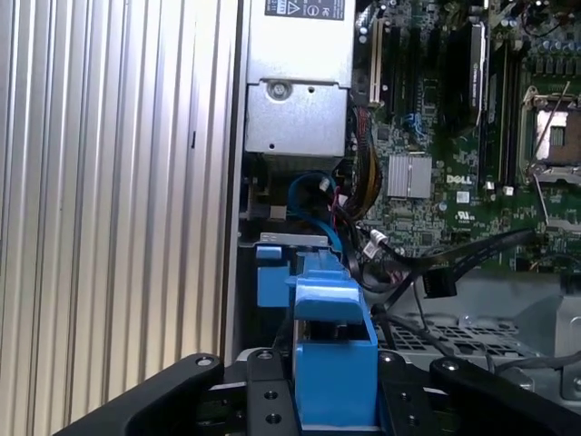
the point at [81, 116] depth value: 15.2 inches.
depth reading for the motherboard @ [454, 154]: 14.4 inches.
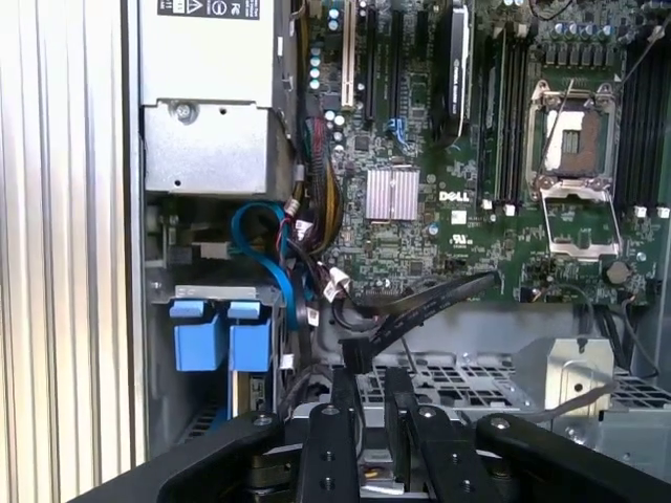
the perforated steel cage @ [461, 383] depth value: 13.4 inches.
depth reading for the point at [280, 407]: 10.1 inches.
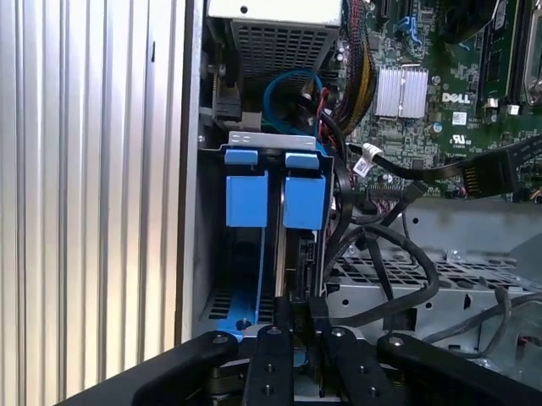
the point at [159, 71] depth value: 12.4 inches.
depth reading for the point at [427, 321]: 9.5 inches.
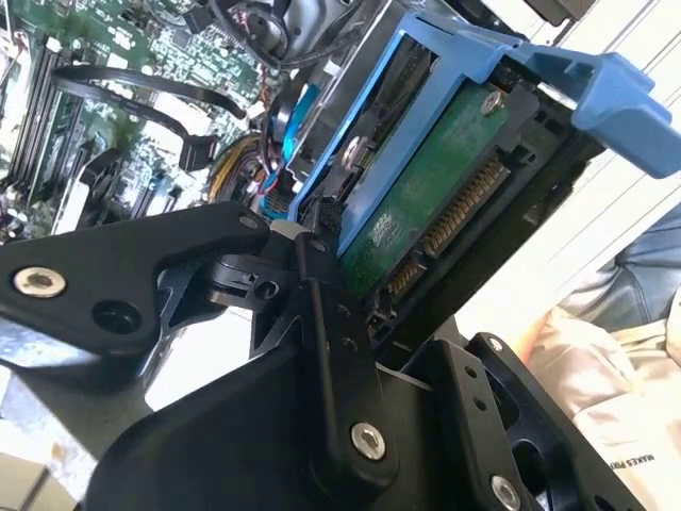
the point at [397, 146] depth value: 5.0 inches.
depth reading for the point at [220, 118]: 14.0 inches.
